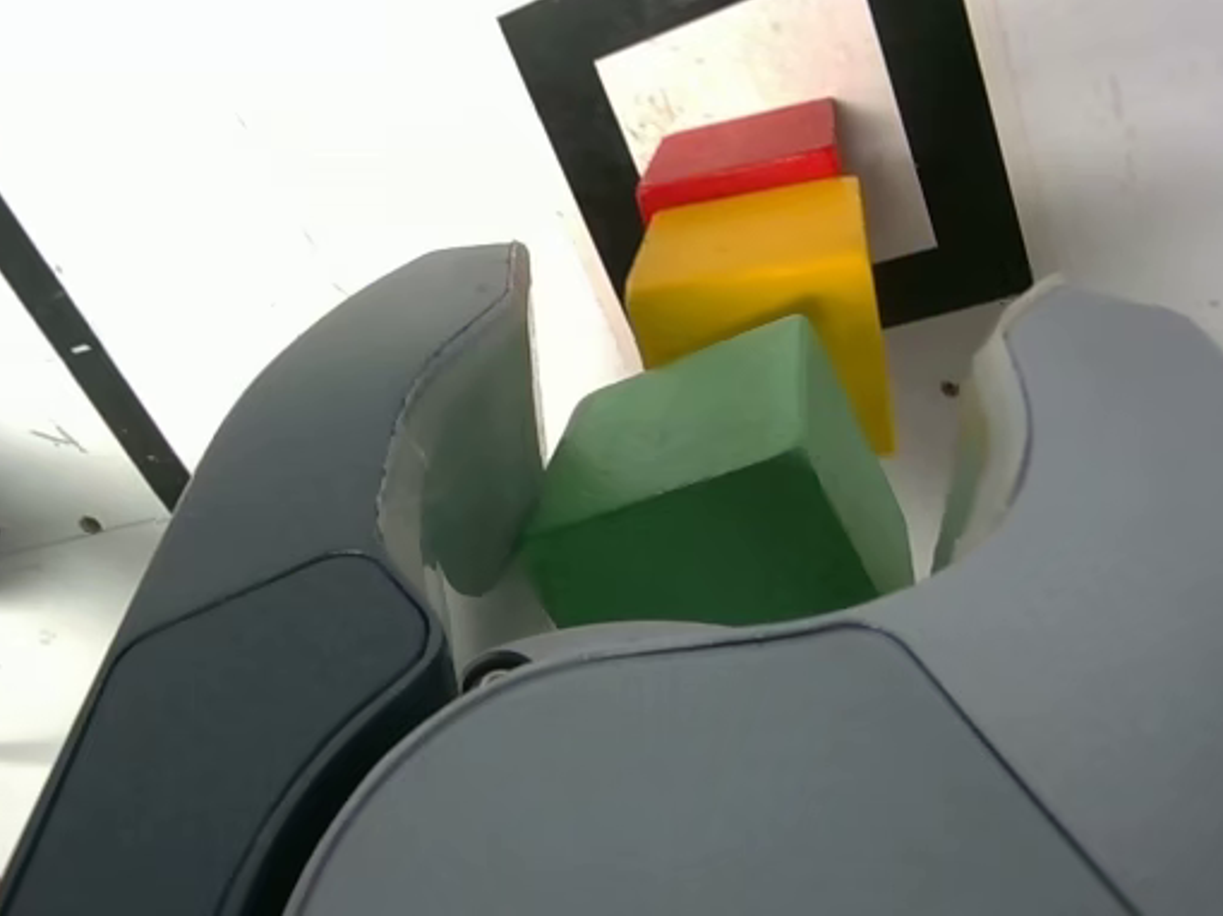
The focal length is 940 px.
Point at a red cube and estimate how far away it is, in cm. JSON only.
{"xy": [742, 157], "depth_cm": 19.2}
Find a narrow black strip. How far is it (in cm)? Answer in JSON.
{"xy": [37, 305], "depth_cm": 30.6}
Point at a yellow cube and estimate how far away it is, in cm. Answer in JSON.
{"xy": [756, 267], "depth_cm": 15.6}
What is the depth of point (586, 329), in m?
0.26
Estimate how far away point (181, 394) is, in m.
0.31
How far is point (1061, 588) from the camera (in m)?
0.06
